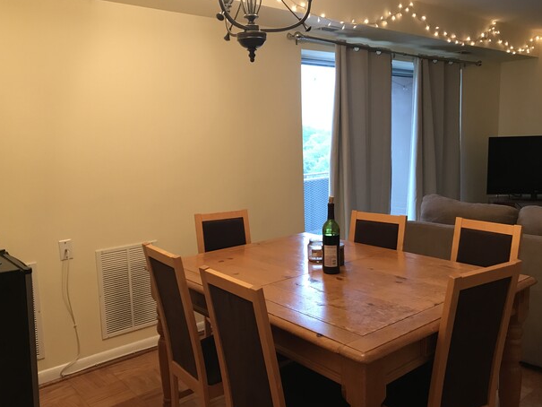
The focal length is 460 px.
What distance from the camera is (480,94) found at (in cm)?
569

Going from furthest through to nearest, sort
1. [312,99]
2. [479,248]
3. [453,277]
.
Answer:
1. [312,99]
2. [479,248]
3. [453,277]

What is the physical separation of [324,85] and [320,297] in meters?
3.14

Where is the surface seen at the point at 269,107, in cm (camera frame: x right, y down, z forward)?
(-1, -77, 368)

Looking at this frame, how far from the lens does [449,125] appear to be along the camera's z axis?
521cm

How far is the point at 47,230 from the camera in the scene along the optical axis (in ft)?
8.91

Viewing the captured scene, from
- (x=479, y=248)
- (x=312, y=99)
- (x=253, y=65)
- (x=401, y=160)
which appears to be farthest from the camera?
(x=401, y=160)

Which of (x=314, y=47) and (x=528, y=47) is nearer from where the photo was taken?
(x=314, y=47)

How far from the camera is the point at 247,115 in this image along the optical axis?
356 cm

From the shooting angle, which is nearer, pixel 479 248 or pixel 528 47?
pixel 479 248

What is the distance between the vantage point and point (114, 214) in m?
2.97

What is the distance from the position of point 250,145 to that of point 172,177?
0.71 meters

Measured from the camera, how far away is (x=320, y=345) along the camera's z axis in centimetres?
136

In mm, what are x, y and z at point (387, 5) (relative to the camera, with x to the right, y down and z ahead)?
(983, -1667, 3903)

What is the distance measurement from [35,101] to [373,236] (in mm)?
2074

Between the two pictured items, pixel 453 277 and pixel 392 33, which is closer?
pixel 453 277

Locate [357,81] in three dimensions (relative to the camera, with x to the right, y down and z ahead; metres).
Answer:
(0.79, -1.12, 4.22)

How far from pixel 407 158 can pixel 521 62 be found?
2113mm

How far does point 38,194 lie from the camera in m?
2.67

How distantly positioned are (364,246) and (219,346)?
3.79ft

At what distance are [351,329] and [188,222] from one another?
2.08 metres

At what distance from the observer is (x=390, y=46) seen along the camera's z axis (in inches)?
185

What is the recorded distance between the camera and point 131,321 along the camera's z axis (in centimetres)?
309
